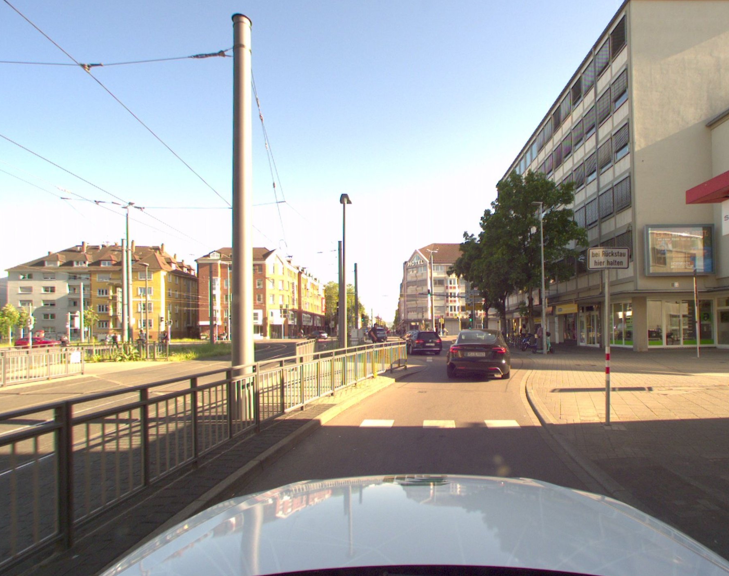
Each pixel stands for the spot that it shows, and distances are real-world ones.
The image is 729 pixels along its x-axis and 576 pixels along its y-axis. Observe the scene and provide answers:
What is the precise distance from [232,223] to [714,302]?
2545 cm

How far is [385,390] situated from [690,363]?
1369 cm

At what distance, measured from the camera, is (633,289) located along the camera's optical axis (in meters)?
21.0

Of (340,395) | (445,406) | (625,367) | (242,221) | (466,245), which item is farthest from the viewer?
(466,245)

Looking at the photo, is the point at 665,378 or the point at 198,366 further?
the point at 198,366

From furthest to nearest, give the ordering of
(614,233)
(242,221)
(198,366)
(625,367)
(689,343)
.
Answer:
(614,233) → (689,343) → (198,366) → (625,367) → (242,221)

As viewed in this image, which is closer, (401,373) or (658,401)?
(658,401)

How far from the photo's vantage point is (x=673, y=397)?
7240 mm

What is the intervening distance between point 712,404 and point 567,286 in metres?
25.1

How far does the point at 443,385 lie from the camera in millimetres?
9904

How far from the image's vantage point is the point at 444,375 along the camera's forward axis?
11.8 meters

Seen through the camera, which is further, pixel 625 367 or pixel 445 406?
pixel 625 367

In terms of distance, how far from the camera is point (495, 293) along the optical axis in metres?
28.6

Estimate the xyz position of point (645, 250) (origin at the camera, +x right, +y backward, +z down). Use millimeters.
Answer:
(15493, -20391, -2075)

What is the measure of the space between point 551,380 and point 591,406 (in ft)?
12.3

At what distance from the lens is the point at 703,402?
6612 mm

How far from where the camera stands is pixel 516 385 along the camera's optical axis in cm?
982

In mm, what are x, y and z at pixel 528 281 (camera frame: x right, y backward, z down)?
(10380, -24097, -425)

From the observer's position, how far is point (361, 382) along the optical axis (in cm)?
1018

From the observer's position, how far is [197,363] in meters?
18.8

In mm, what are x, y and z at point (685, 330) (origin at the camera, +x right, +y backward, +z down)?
(17833, -19932, 2297)

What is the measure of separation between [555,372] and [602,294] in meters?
11.6

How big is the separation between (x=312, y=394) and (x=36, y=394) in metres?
7.28
